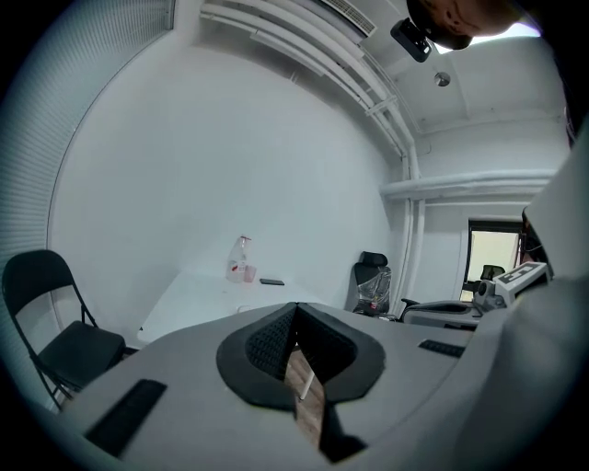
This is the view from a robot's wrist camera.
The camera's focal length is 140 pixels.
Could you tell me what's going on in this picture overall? This is a wide fisheye view of a plain room with white walls and pale pipes running along the wall and ceiling. A black gripper is in the foreground, with a white table holding a clear bottle behind it and black chairs on either side. Part of a person's head leans in at the top right.
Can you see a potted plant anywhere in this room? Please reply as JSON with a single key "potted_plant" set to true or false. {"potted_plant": false}
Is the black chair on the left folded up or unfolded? The black chair on the left is unfolded.
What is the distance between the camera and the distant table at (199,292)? 54.5 cm
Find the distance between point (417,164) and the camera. 138.2 cm
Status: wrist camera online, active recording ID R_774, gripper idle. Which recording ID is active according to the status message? R_774
